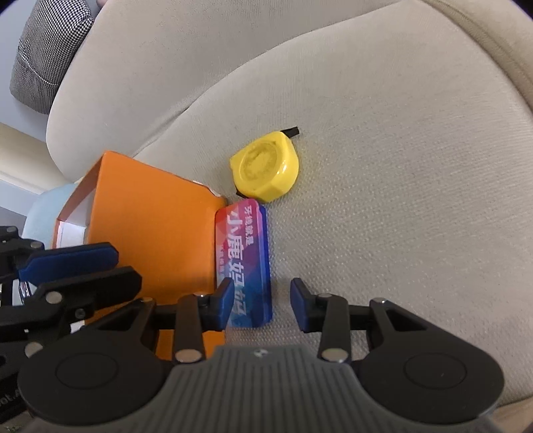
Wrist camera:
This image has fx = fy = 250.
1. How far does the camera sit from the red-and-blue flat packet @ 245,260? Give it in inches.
About 6.5 inches
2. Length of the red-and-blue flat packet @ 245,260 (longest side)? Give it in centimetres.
About 9.0 centimetres
